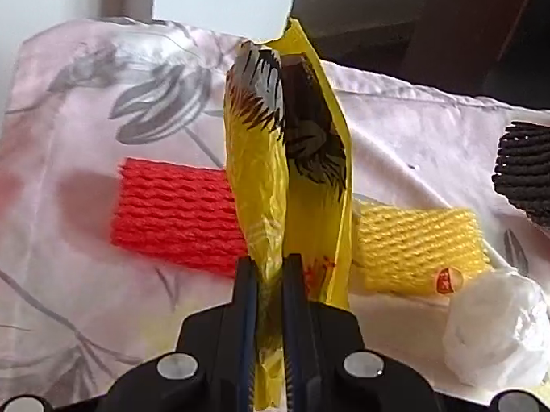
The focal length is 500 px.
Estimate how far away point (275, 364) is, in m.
0.11
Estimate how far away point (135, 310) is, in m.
0.21
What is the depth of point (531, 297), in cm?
19.0
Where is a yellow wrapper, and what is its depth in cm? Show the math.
Pixel: (285, 125)
Endpoints: (238, 219), (350, 206)
Apparent span = sqrt((350 - 238)^2 + (219 - 206)^2) = 113 px
Actual span: about 2.9 cm
Distance from the camera = focal length * actual span / apparent span = 500 * 2.9 / 113 = 12.8 cm
